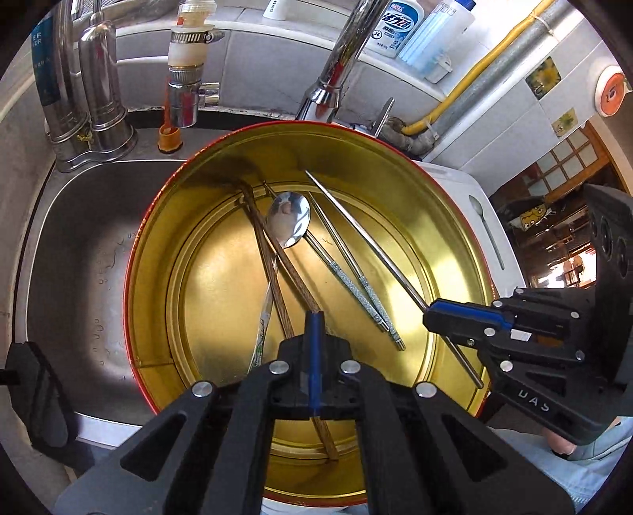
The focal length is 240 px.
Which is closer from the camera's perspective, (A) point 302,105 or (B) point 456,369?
(B) point 456,369

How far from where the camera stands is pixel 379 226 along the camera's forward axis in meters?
0.265

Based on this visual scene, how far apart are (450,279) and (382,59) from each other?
35.6 centimetres

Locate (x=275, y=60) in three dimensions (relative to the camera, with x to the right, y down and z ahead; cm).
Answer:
(-5.5, -28.9, 26.0)

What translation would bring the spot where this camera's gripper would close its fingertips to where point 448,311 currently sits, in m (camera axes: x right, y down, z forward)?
(0.087, -0.002, 0.006)

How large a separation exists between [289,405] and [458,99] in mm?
483

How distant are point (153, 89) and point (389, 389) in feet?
1.478

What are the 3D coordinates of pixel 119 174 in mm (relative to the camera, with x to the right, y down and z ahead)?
(-267, -117, 237)

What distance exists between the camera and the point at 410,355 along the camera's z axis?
0.216 m

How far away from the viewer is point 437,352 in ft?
0.720

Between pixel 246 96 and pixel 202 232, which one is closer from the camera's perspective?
pixel 202 232

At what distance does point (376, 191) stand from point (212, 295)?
194mm

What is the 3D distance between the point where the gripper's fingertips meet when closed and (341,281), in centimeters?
9.5

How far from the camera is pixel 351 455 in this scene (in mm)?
152

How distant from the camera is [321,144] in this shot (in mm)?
199

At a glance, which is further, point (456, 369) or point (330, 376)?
point (456, 369)

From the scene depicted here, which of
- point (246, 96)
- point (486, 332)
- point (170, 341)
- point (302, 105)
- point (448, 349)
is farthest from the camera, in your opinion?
point (246, 96)

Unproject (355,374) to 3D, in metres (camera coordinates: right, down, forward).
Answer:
(0.014, 0.039, 0.075)

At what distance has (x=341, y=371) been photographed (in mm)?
78

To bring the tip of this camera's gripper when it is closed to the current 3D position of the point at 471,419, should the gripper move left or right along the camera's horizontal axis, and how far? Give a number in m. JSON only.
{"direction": "right", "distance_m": 0.047}

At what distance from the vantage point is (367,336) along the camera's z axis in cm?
20.8

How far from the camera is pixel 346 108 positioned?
36.4 centimetres

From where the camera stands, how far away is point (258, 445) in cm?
4.7

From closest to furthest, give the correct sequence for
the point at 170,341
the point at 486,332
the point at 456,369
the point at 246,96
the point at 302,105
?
the point at 486,332 < the point at 170,341 < the point at 456,369 < the point at 302,105 < the point at 246,96

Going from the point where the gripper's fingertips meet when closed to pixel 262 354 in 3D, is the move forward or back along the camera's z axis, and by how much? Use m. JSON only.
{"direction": "forward", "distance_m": 0.041}

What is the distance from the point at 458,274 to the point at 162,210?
258mm

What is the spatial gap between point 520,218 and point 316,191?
196.2cm
